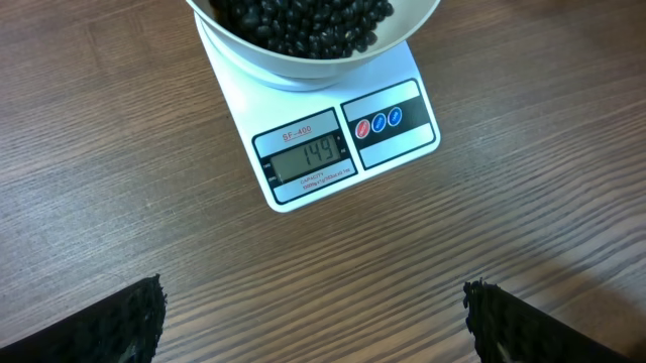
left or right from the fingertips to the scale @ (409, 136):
right
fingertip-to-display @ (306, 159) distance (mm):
164
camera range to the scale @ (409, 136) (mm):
265
